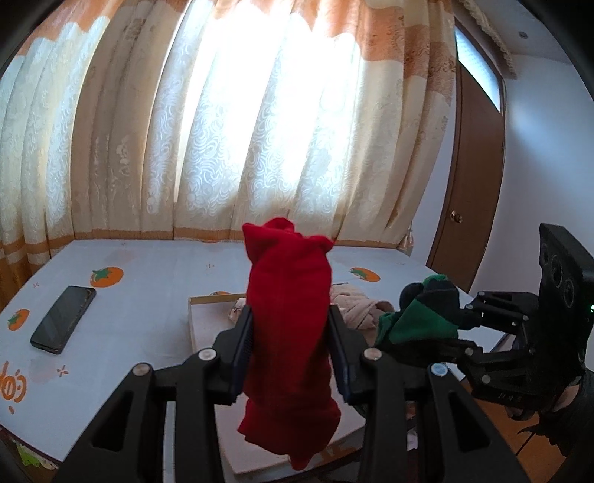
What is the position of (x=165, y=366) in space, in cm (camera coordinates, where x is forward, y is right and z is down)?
(20.8, -14.4, 13.0)

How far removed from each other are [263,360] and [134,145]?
1.837ft

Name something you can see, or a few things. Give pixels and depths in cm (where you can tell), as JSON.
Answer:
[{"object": "shallow drawer tray", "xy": [208, 319], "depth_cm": 29.8}, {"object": "brown door", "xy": [472, 185], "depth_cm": 93.2}, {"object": "black phone", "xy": [63, 319]}, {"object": "rolled red underwear", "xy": [290, 334], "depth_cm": 9.6}]

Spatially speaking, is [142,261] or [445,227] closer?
[142,261]

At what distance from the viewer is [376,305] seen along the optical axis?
301 millimetres

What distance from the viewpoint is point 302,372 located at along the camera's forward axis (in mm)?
93

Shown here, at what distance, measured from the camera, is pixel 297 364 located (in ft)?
0.31

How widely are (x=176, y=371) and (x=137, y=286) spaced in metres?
0.35

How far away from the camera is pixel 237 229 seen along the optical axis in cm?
59.9

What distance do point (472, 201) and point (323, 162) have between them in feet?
3.41

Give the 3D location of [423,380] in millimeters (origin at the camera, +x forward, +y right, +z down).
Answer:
(62, 48, 46)

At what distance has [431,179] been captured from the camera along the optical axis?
2.686ft

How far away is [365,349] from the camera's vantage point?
0.258ft

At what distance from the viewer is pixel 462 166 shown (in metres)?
0.85

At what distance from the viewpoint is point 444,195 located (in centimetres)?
88.2

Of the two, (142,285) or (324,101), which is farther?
(324,101)

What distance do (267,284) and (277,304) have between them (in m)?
0.01
